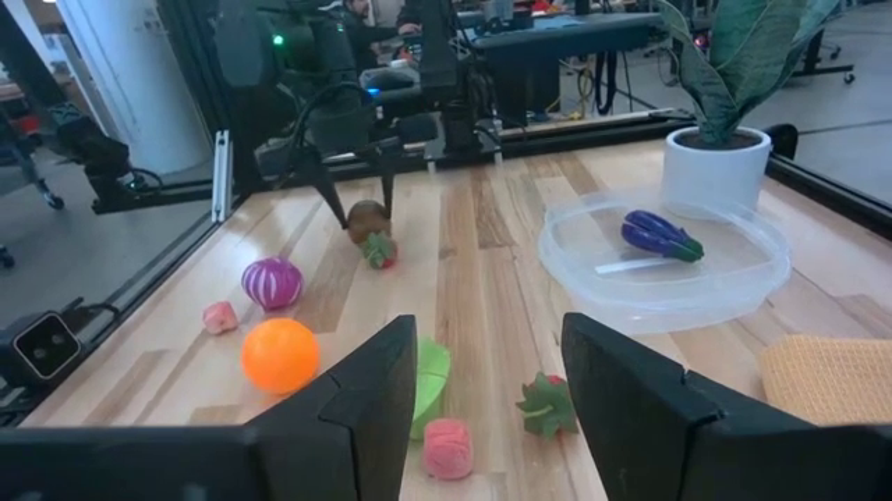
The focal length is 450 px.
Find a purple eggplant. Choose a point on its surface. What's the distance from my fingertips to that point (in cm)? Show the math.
Where the fingertips would meet: pixel (492, 331), depth ≈ 10.9 cm
Purple eggplant: pixel (651, 234), depth ≈ 40.1 cm
Ahead = object depth − fingertip depth = 40.1 − 10.9 = 29.2 cm
Right of the fingertips ≈ 17.0 cm
Down from the fingertips ≈ -3.6 cm
Distance = √(ahead² + right² + down²) = √(29.2² + 17.0² + (-3.6)²) = 34.0 cm
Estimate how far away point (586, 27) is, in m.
1.048
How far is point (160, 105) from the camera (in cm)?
372.1
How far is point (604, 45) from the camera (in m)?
1.071
